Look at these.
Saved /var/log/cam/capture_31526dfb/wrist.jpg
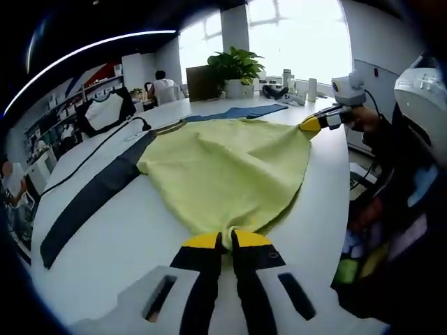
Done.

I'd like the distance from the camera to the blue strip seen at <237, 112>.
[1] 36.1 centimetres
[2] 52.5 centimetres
2
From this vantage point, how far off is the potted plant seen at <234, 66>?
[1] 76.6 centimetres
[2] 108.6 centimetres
1
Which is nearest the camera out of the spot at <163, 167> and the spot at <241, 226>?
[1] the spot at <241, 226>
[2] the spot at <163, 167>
1
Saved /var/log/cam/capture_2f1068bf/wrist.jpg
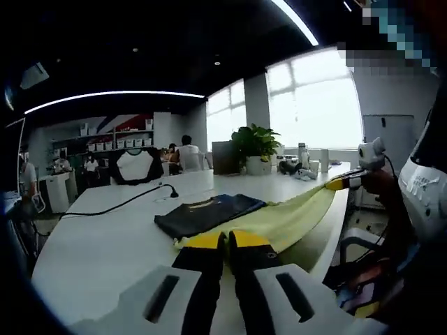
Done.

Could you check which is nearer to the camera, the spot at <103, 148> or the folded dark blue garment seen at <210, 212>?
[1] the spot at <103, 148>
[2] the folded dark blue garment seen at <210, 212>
2
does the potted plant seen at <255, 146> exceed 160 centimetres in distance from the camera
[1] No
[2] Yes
1
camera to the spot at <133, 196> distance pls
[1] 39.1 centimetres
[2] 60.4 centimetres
2
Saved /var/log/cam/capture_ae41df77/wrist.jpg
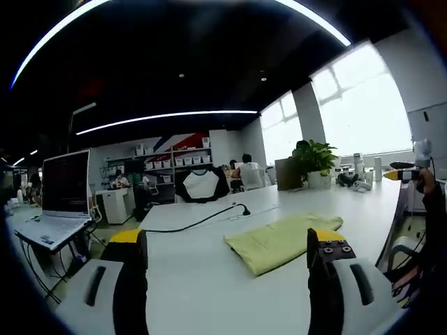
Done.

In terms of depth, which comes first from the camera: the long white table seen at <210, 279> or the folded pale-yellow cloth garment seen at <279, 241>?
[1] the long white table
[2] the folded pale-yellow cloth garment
1
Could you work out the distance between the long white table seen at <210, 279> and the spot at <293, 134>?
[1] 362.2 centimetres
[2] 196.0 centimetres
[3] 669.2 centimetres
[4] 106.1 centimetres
1
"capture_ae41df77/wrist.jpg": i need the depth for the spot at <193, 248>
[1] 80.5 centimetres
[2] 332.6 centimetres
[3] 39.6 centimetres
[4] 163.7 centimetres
3
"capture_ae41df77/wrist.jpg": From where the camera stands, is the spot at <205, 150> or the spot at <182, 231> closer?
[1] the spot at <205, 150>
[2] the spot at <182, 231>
2
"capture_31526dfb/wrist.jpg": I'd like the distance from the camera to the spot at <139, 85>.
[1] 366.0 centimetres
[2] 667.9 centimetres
1
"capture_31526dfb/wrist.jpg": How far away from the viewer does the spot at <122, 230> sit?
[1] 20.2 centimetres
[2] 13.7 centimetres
2
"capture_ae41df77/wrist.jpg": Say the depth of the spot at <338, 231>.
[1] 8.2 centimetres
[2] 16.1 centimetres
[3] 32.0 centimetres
3
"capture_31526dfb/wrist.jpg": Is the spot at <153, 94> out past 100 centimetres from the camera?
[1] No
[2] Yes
2
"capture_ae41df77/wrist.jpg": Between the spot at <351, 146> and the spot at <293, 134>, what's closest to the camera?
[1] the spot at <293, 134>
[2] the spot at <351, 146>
2
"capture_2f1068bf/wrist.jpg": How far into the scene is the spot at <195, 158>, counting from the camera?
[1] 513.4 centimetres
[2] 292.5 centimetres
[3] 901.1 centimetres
2
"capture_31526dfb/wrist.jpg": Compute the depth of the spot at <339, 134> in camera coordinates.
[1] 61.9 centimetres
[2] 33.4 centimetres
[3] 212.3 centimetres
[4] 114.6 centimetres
2
